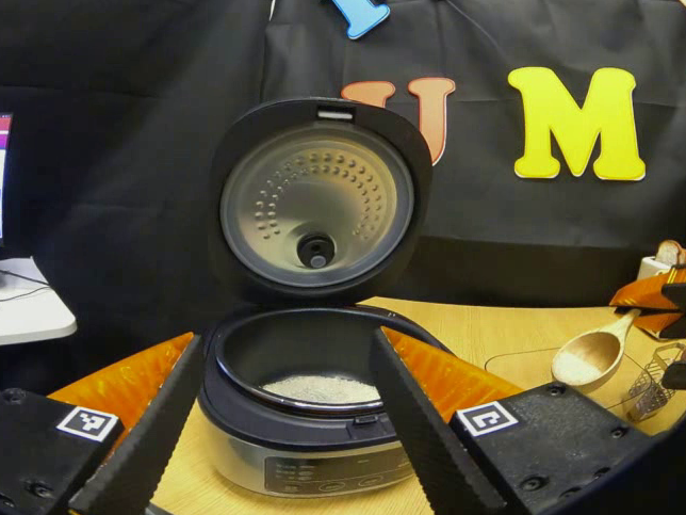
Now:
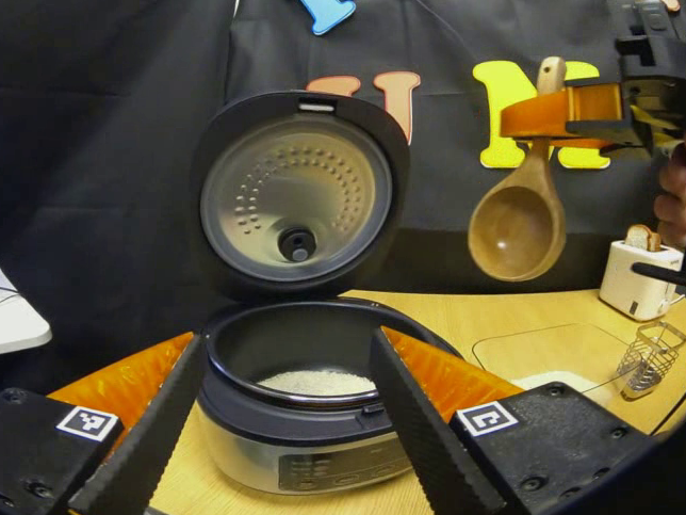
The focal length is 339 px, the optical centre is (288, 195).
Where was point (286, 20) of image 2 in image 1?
[321, 24]
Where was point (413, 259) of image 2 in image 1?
[439, 269]
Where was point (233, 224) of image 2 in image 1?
[253, 229]
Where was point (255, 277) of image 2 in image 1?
[273, 282]
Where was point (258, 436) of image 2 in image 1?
[255, 439]
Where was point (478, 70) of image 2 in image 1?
[513, 77]
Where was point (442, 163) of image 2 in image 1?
[475, 172]
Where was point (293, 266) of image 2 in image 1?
[312, 272]
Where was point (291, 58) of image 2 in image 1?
[326, 62]
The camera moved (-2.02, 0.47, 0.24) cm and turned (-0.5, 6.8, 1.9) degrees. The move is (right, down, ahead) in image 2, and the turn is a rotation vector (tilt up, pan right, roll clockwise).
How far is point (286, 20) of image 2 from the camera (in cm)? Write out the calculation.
Match in image 1: (321, 24)
Lens distortion: too large to triangulate
Estimated depth ≈ 96.9 cm
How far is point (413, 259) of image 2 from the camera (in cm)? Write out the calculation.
Match in image 1: (439, 269)
Lens distortion: too large to triangulate
Estimated depth ≈ 77.4 cm
